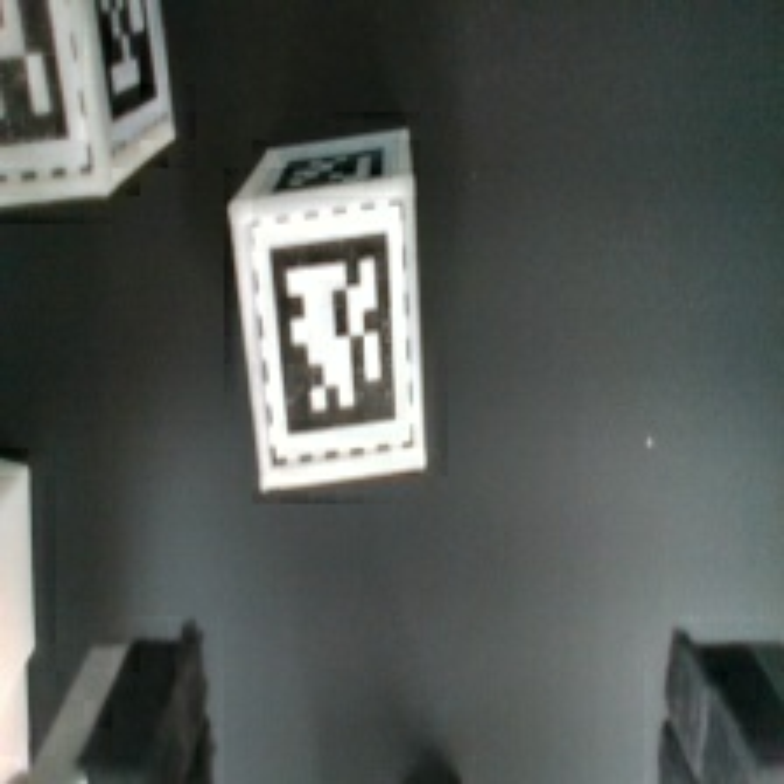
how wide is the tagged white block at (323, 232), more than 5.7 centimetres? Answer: No.
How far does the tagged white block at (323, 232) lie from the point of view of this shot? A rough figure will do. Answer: 9 centimetres.
